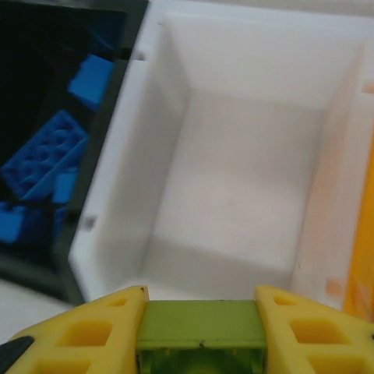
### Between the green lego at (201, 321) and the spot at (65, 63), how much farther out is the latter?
It's 16cm farther away.

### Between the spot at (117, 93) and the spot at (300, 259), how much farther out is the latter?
It's 3cm farther away.

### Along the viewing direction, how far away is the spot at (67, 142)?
22cm, roughly.

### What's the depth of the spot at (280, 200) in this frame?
Around 20cm.

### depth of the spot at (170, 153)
Depth: 21cm.

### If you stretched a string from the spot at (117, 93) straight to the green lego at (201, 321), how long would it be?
Straight line: 12cm.

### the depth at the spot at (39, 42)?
Roughly 22cm.

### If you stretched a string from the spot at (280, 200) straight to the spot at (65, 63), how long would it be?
roughly 19cm

